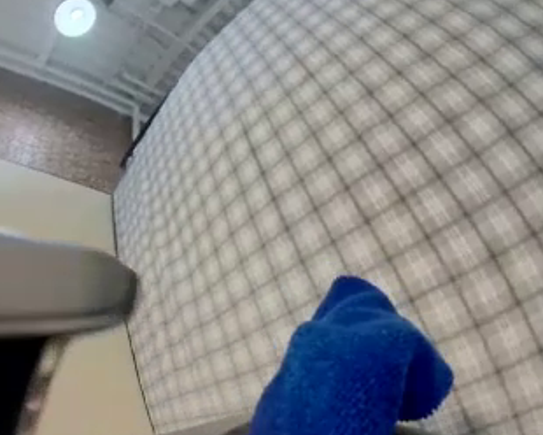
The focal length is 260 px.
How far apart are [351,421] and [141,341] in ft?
3.578

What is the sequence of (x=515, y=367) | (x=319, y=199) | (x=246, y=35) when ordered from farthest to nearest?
(x=246, y=35) > (x=319, y=199) > (x=515, y=367)

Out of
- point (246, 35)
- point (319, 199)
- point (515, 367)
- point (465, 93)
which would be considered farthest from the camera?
point (246, 35)

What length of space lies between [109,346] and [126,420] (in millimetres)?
306

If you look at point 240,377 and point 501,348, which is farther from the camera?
point 240,377

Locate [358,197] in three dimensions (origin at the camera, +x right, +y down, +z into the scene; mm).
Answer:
(161, -41, 484)

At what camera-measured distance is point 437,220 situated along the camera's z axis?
1.235ft

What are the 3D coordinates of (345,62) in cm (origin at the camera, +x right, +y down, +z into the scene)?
(15.6, -35.3, 55.9)

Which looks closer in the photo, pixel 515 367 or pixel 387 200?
pixel 515 367

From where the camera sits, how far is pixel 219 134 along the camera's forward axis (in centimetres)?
82.4

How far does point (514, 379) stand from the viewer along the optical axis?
9.32 inches

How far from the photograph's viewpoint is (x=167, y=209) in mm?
940

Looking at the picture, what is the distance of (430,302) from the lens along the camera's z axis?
0.359 m

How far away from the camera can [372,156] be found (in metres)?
0.480

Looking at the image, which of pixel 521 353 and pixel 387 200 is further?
pixel 387 200

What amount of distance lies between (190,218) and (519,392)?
0.888 m

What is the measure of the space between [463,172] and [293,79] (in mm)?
482

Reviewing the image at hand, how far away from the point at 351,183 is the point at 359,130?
0.109 m

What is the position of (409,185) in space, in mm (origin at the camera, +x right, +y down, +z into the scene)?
(231, -63, 420)

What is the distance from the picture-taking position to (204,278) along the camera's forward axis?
28.50 inches

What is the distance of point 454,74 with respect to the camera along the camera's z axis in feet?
1.294

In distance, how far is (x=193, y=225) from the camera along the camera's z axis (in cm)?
80.7

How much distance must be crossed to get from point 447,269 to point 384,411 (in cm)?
37.8
